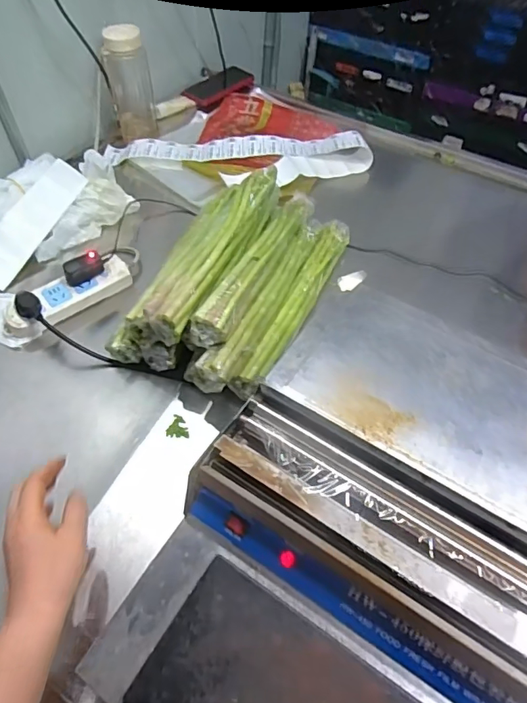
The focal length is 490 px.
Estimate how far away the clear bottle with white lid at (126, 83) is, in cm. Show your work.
Edges: (117, 24), (141, 138)
True size ≈ 22.7 cm
Size in pixels = √((141 - 117)² + (138 - 24)²) = 116 px
Depth = focal length × true size / size in pixels = 490 × 22.7 / 116 = 95.9 cm
